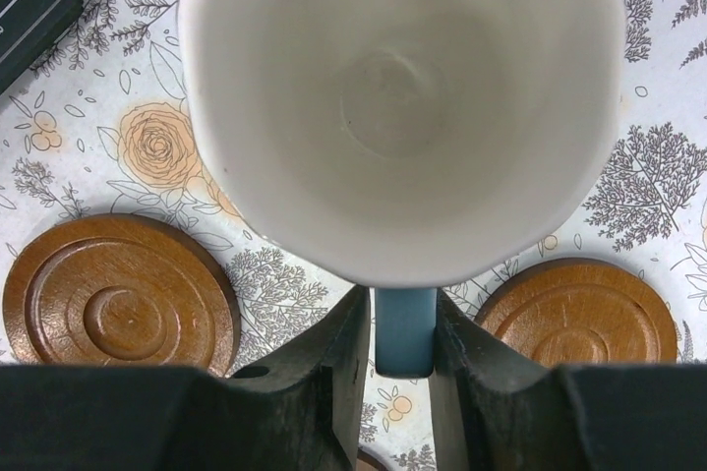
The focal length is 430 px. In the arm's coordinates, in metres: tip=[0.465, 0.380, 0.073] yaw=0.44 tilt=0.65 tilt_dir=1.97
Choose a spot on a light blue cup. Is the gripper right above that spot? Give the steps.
Light blue cup: pixel (404, 119)
Where the gripper would land: (396, 292)
Error right in the image ≈ 0.001 m
Error up in the image ≈ 0.056 m
Image right, in the arm's axes = (cos(yaw), sin(yaw)) = (cos(0.44), sin(0.44)) = (0.905, 0.426)
Image up, in the arm's axes = (-sin(yaw), cos(yaw)) = (-0.426, 0.905)
Move = error right × image right + error up × image up = 0.001 × (0.905, 0.426) + 0.056 × (-0.426, 0.905) = (-0.023, 0.051) m
New position = tip + move = (0.465, 0.380) + (-0.023, 0.051) = (0.442, 0.431) m
Distance to move = √((-0.023)² + 0.051²) = 0.056 m
Lined up (within 0.02 m)? 0.056 ≥ 0.02, so no
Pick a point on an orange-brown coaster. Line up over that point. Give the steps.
Orange-brown coaster: pixel (120, 294)
Where the gripper would land: (396, 292)
Error right in the image ≈ -0.136 m
Error up in the image ≈ -0.020 m
Image right, in the arm's axes = (cos(yaw), sin(yaw)) = (cos(0.44), sin(0.44)) = (0.905, 0.426)
Image up, in the arm's axes = (-sin(yaw), cos(yaw)) = (-0.426, 0.905)
Move = error right × image right + error up × image up = -0.136 × (0.905, 0.426) + (-0.020) × (-0.426, 0.905) = (-0.115, -0.076) m
New position = tip + move = (0.465, 0.380) + (-0.115, -0.076) = (0.350, 0.304) m
Distance to move = √((-0.115)² + (-0.076)²) = 0.138 m
Lined up already (within 0.02 m)? 0.138 ≥ 0.02, so no
